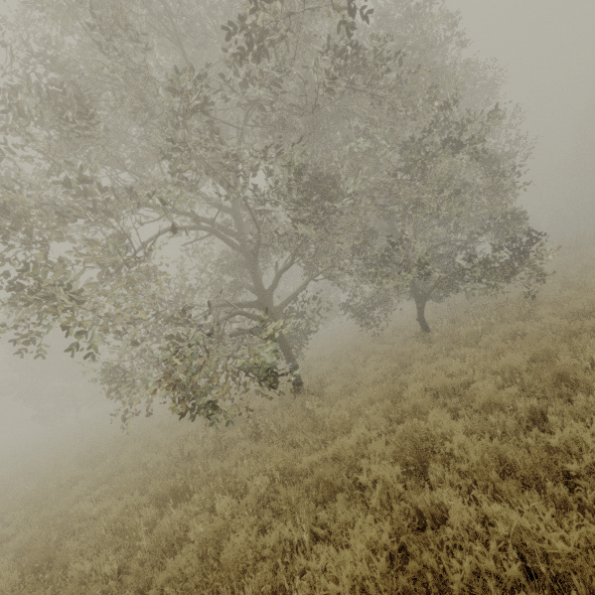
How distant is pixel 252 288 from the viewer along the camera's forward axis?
471 inches

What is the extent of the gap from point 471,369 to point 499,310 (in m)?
6.29

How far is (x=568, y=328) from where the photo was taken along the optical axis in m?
7.32

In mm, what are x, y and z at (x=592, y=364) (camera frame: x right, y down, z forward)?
(5643, 1274, 5935)

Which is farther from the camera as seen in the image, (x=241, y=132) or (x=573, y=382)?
(x=241, y=132)

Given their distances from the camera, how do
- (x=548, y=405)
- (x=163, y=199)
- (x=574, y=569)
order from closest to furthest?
(x=574, y=569) < (x=548, y=405) < (x=163, y=199)

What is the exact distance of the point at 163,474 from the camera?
823 cm

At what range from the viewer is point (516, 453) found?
4.36 m

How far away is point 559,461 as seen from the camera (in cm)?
344

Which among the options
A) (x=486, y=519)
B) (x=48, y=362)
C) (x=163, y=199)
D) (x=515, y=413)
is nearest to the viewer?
(x=486, y=519)

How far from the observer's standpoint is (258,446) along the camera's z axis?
748 centimetres

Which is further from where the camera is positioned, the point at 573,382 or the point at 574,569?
the point at 573,382

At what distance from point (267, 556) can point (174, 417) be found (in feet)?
40.7

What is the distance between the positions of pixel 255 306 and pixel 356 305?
22.8 feet

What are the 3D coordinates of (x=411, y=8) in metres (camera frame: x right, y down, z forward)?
(3.72, -9.37, 10.24)

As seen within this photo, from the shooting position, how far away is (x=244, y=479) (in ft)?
20.1

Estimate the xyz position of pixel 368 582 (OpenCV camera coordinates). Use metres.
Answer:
(0.61, 2.44, 2.70)

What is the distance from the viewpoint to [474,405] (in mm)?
5373

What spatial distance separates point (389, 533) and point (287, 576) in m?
1.29

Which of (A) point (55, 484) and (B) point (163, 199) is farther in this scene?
(A) point (55, 484)

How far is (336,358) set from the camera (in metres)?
16.2
